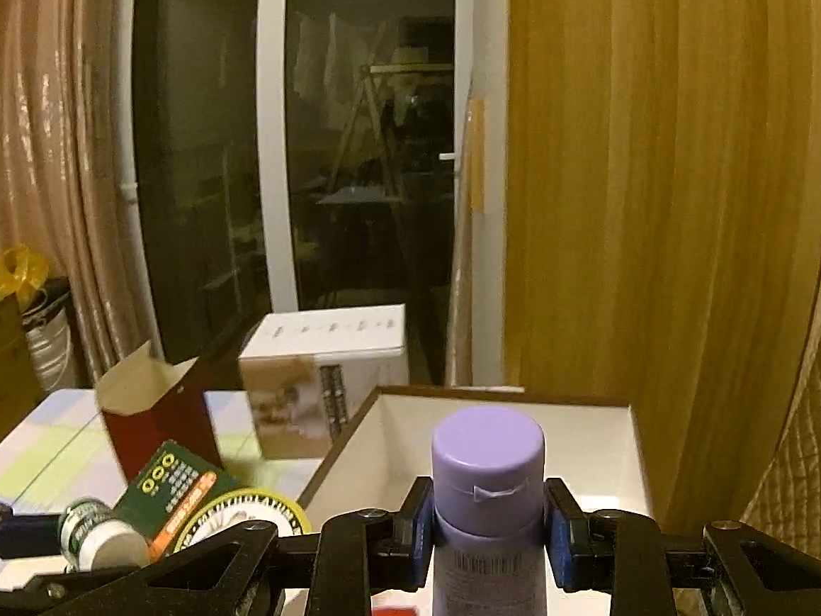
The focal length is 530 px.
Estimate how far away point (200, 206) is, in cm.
165.3
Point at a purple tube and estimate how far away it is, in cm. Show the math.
Location: (489, 450)
Endpoints: (437, 521), (541, 520)
Apparent span = √((541 − 437)² + (521 − 520)²) = 104 px
Real span ≈ 2.3 cm
Distance from the camera = focal length × real span / apparent span = 530 × 2.3 / 104 = 11.7 cm
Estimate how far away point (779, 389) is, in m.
0.795
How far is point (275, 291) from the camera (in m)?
1.669
